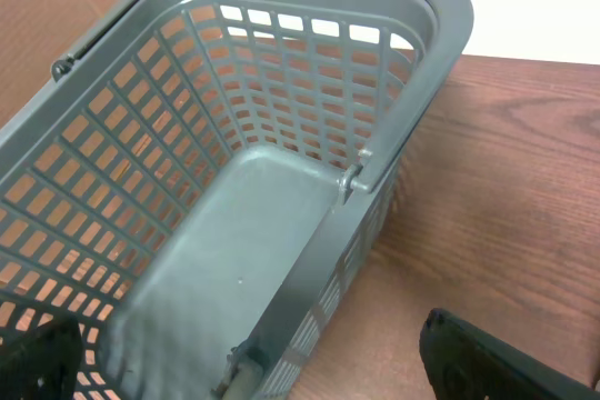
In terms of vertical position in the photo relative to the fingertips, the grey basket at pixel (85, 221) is further up.
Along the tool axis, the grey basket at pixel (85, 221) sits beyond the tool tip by 26 cm.
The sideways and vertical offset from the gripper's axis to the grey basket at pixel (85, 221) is 17 cm to the left and 11 cm down.
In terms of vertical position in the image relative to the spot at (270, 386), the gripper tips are further up.
